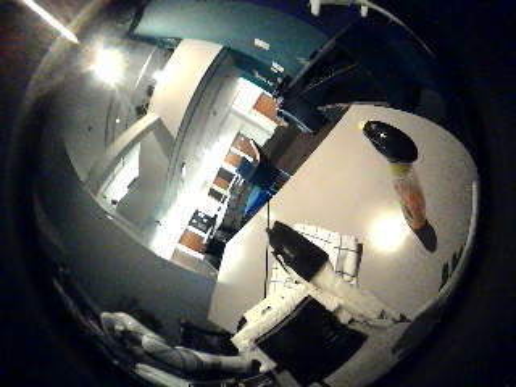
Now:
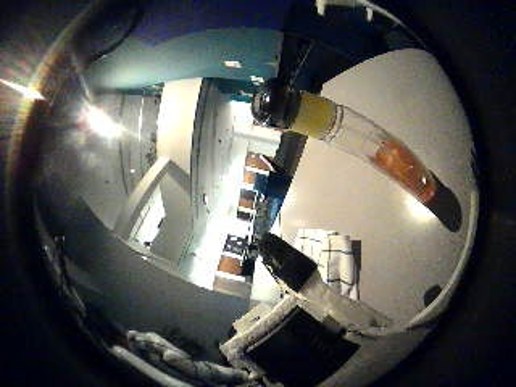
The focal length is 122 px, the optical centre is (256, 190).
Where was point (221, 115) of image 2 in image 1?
[226, 88]
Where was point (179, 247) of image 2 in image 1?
[146, 212]
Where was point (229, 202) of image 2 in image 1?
[205, 177]
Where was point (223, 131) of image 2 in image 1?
[221, 105]
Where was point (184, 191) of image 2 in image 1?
[164, 155]
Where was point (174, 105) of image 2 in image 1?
[184, 64]
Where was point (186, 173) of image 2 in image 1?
[171, 136]
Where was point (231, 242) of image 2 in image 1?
[197, 218]
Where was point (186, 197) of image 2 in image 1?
[164, 162]
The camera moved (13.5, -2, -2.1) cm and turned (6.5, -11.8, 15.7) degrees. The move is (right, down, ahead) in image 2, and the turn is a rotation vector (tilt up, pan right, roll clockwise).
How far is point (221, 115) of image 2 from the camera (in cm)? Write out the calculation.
Match in image 1: (226, 88)
Lens distortion: too large to triangulate
Depth by eye ≈ 421.9 cm
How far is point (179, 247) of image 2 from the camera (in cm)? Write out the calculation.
Match in image 1: (146, 212)
Lens distortion: too large to triangulate
Depth by eye ≈ 388.7 cm
